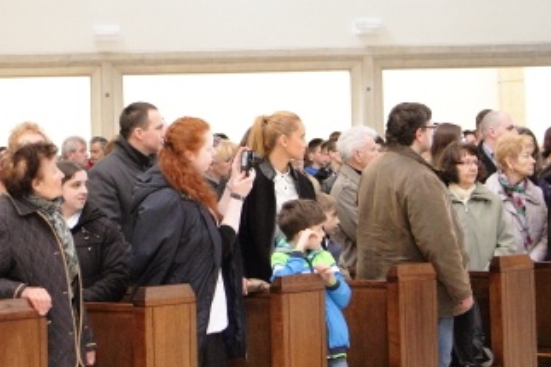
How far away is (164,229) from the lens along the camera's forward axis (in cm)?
643

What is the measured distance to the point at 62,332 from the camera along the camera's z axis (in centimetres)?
590

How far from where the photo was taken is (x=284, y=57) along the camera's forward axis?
17.8 metres

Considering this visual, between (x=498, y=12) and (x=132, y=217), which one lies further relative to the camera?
(x=498, y=12)

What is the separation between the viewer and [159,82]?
18.1 meters

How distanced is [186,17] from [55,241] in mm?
11992

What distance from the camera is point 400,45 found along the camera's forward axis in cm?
1803

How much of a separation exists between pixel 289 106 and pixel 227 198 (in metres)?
11.7

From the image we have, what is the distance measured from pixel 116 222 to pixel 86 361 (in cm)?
91

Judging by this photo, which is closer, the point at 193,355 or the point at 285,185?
the point at 193,355

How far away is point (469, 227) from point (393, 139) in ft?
3.35

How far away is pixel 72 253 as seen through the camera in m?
5.93

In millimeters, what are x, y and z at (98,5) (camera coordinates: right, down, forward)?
(-1895, -1898, 17528)

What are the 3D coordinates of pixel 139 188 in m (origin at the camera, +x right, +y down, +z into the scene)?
(-0.55, 0.02, 6.60)

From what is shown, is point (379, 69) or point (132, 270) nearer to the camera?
point (132, 270)

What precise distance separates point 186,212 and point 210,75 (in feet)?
38.6

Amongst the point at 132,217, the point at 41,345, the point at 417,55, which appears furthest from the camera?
the point at 417,55

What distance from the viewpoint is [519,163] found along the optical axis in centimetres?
869

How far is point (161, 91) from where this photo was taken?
1817 centimetres

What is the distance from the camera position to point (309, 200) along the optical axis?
7017 millimetres

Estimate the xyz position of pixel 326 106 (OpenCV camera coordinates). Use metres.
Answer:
(0.57, -0.86, 18.50)

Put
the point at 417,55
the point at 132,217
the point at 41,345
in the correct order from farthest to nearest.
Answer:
the point at 417,55 > the point at 132,217 > the point at 41,345

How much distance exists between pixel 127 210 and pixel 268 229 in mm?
635
